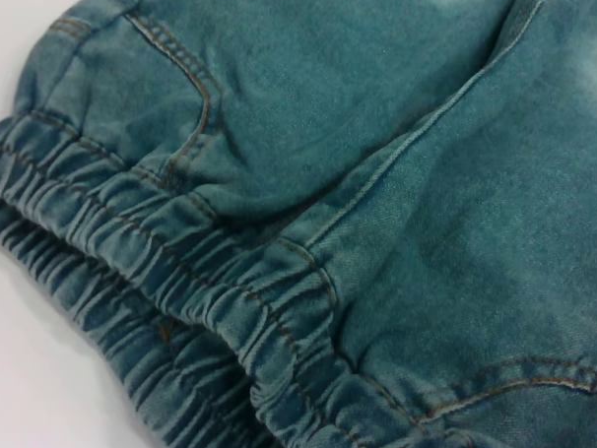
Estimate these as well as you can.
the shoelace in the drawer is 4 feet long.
[request] How far apart are the waist at (177, 309) and the spot at pixel (343, 280) in real space, point to point?
[reply] about 6.2 centimetres
[request] Who is nearer to the camera, the spot at pixel (287, 148) or the spot at pixel (314, 409)?
[reply] the spot at pixel (314, 409)
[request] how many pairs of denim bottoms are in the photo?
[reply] there's just one pair.
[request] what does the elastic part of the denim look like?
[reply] it's bunched up into lots of small gathered ruffles.
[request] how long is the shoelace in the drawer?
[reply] 4 feet
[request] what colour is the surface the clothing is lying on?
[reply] white
